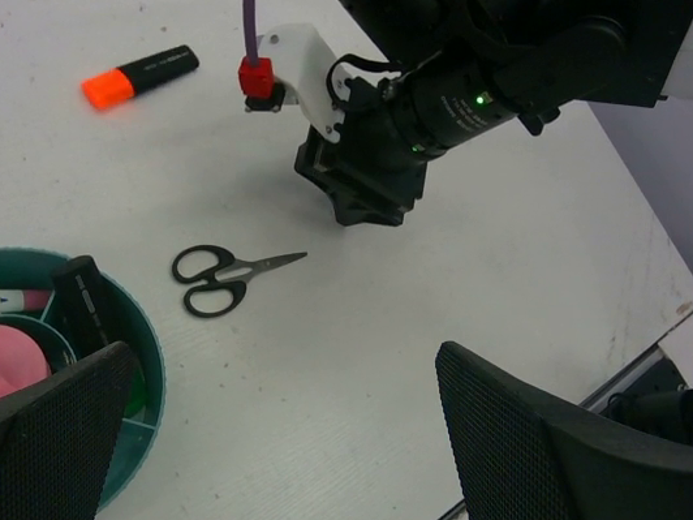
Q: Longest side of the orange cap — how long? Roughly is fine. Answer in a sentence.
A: It's about 4cm long.
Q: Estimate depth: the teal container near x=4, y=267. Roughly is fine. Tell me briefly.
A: Approximately 28cm.
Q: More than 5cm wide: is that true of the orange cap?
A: no
